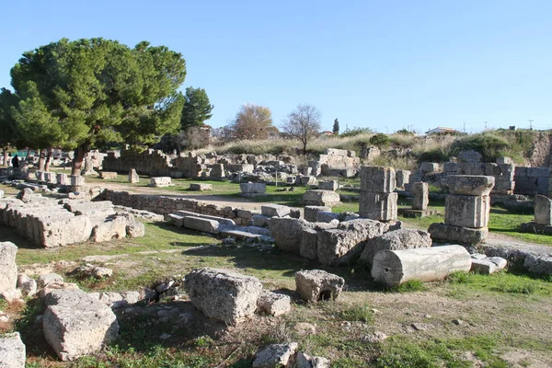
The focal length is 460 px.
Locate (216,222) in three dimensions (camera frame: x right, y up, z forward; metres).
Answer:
(-1.61, -1.03, 12.46)

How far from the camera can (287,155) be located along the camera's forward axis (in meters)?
40.2

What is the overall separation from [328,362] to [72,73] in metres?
23.7

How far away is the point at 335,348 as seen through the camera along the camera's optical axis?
4594 mm

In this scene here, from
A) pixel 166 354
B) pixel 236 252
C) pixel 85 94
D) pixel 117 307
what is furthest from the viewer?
pixel 85 94

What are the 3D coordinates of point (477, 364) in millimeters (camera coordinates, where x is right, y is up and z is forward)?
(1876, -1687, 4297)

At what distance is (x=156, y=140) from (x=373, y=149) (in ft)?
55.9

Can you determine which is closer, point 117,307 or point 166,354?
point 166,354

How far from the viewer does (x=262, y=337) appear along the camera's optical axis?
190 inches

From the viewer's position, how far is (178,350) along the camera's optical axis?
4828mm

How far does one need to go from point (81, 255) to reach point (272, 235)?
3803 millimetres

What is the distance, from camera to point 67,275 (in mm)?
7535

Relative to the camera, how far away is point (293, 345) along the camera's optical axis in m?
4.52

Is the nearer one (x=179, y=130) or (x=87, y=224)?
(x=87, y=224)

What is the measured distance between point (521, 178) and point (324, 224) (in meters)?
15.5

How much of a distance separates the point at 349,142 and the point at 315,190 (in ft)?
81.7

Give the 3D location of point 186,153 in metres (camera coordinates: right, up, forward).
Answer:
(-9.57, 3.29, 49.16)

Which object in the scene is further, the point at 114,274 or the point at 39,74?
the point at 39,74

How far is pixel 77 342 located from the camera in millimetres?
4758

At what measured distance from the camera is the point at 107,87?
26.5 meters

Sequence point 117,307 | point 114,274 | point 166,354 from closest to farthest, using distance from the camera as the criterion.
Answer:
1. point 166,354
2. point 117,307
3. point 114,274

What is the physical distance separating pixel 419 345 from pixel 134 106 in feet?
85.2

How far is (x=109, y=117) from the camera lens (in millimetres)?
26016
